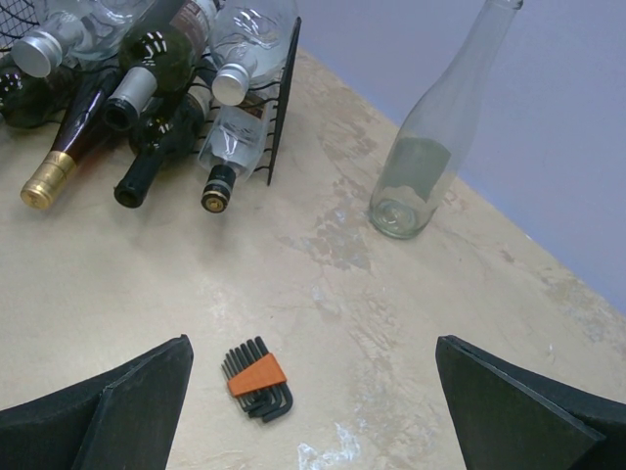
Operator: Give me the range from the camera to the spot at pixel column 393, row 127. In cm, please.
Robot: about 74.5 cm
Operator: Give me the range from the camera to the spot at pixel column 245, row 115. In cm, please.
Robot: about 52.9 cm
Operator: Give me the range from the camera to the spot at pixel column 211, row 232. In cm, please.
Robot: about 50.0 cm
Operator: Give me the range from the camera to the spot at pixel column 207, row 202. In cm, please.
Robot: about 45.2 cm
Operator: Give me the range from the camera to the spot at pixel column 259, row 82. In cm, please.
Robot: about 49.0 cm
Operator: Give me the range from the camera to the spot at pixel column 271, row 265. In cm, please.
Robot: about 48.6 cm
